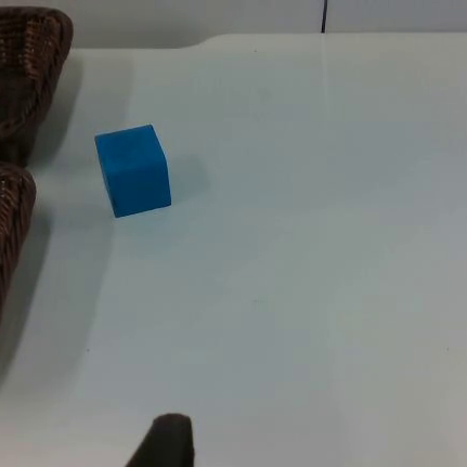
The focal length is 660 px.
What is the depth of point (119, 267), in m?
0.512
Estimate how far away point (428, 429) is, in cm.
41.7
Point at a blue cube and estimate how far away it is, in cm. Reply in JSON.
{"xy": [130, 154], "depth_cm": 52.3}
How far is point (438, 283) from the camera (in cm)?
49.4
